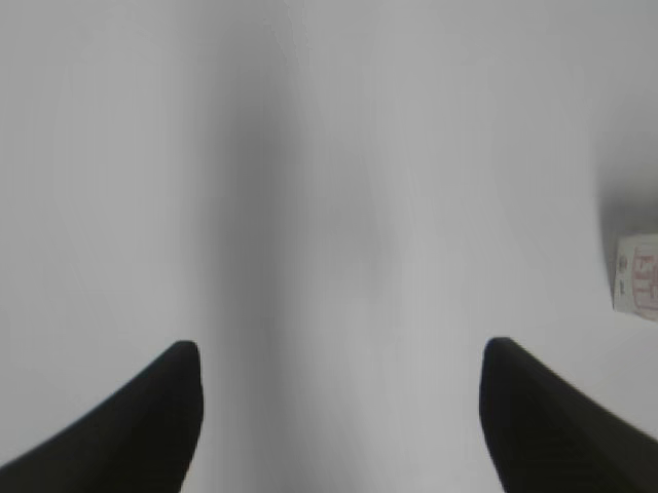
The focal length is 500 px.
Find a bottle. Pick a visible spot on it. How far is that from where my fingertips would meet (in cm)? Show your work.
Where the fingertips would meet: pixel (340, 378), depth ≈ 12.0 cm
Bottle: pixel (636, 274), depth ≈ 30.6 cm
Ahead = object depth − fingertip depth = 30.6 − 12.0 = 18.6 cm
Right of the fingertips ≈ 18.2 cm
Down from the fingertips ≈ -0.8 cm
Total distance = √(ahead² + right² + down²) = √(18.6² + 18.2² + (-0.8)²) = 26.0 cm
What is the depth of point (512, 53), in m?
0.35
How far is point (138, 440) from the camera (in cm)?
8.7
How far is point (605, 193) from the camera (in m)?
0.34
